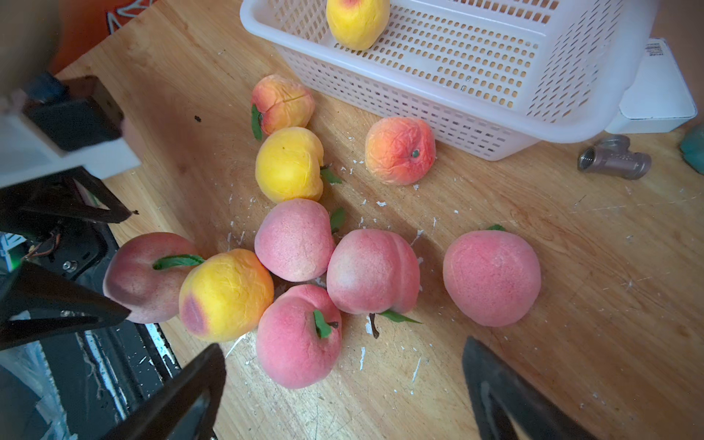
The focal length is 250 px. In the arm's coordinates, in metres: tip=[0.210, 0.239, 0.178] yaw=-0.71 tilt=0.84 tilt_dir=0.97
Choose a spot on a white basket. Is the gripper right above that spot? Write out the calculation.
White basket: at (419, 110)
Spot straight below the gripper: (366, 331)
Offset right in the image ≈ 0.061 m
Offset up in the image ≈ 0.195 m
Image right, in the arm's axes = (cos(yaw), sin(yaw)) = (cos(-0.71), sin(-0.71)) = (0.758, -0.652)
Image up, in the arm's axes = (-sin(yaw), cos(yaw)) = (0.652, 0.758)
Move = offset right × image right + offset up × image up = 0.061 × (0.758, -0.652) + 0.195 × (0.652, 0.758) = (0.173, 0.108) m
New position = tip + move = (0.210, 0.239) + (0.173, 0.108) = (0.383, 0.347) m
Distance to move = √(0.173² + 0.108²) = 0.204 m
Lined up (within 0.02 m)? 0.204 ≥ 0.02, so no
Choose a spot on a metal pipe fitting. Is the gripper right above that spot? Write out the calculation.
Metal pipe fitting: at (613, 158)
Spot straight below the gripper: (366, 331)
Offset right in the image ≈ 0.252 m
Offset up in the image ≈ 0.152 m
Image right, in the arm's axes = (cos(yaw), sin(yaw)) = (cos(-0.71), sin(-0.71)) = (0.758, -0.652)
Image up, in the arm's axes = (-sin(yaw), cos(yaw)) = (0.652, 0.758)
Move = offset right × image right + offset up × image up = 0.252 × (0.758, -0.652) + 0.152 × (0.652, 0.758) = (0.290, -0.049) m
New position = tip + move = (0.210, 0.239) + (0.290, -0.049) = (0.500, 0.190) m
Distance to move = √(0.290² + (-0.049)²) = 0.294 m
Lined up (within 0.02 m)? 0.294 ≥ 0.02, so no
